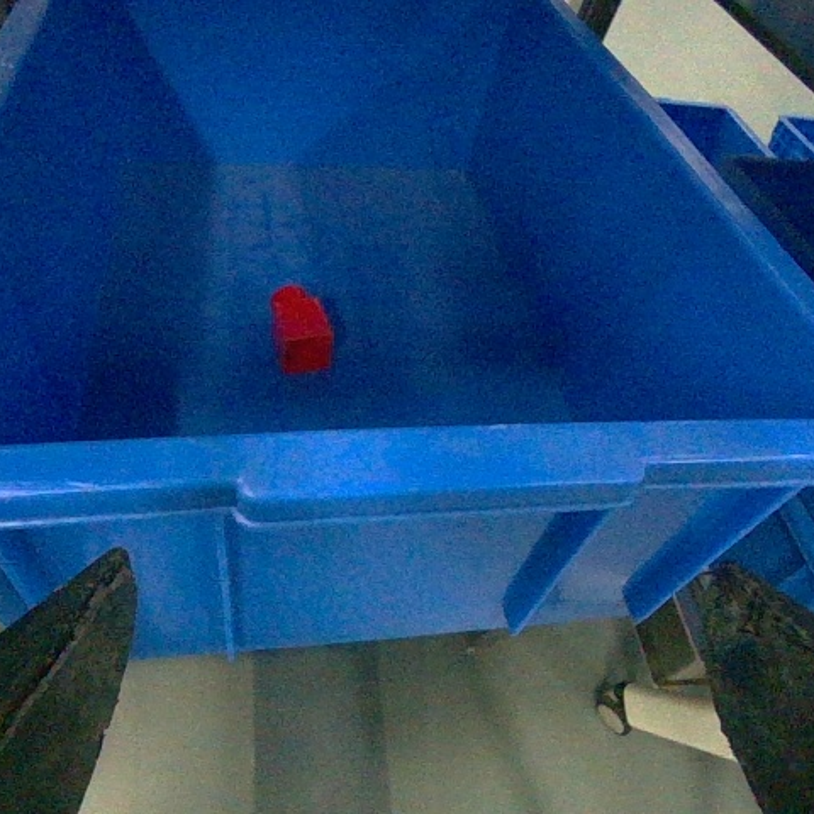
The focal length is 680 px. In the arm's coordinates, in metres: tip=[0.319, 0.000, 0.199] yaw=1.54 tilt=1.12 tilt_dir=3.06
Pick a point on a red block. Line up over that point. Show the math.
Red block: at (302, 326)
Going straight down, the gripper lands at: (312, 776)
Error right in the image ≈ -0.021 m
Error up in the image ≈ 0.251 m
Image right, in the arm's axes = (cos(yaw), sin(yaw)) = (cos(1.54), sin(1.54)) = (0.031, 1.000)
Image up, in the arm's axes = (-sin(yaw), cos(yaw)) = (-1.000, 0.031)
Move = error right × image right + error up × image up = -0.021 × (0.031, 1.000) + 0.251 × (-1.000, 0.031) = (-0.252, -0.013) m
New position = tip + move = (0.319, 0.000) + (-0.252, -0.013) = (0.067, -0.013) m
Distance to move = √((-0.252)² + (-0.013)²) = 0.252 m
Lined up before the move (within 0.02 m)? 0.252 ≥ 0.02, so no
